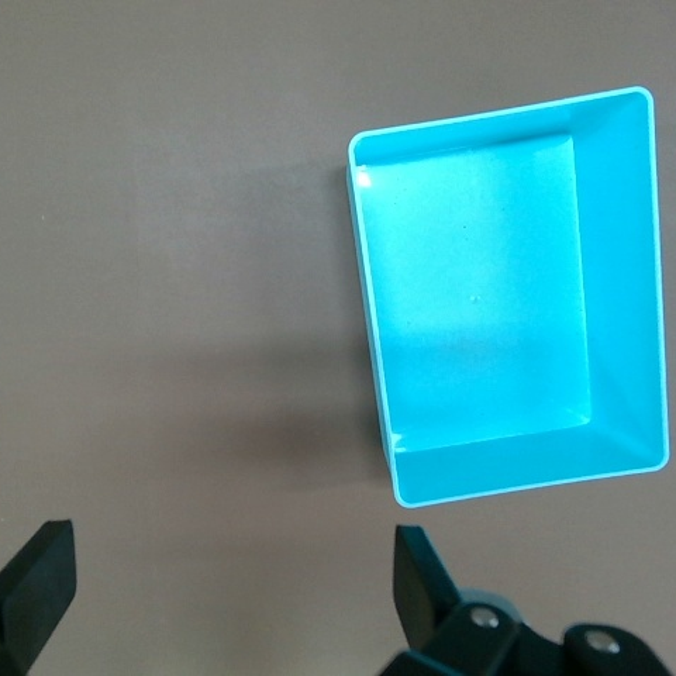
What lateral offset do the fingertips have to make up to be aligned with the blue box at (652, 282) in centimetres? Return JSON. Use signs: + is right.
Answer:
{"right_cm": 32.8}
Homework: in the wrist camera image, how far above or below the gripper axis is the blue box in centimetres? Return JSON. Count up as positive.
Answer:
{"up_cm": 7.4}
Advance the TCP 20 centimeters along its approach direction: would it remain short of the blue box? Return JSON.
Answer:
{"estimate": true}
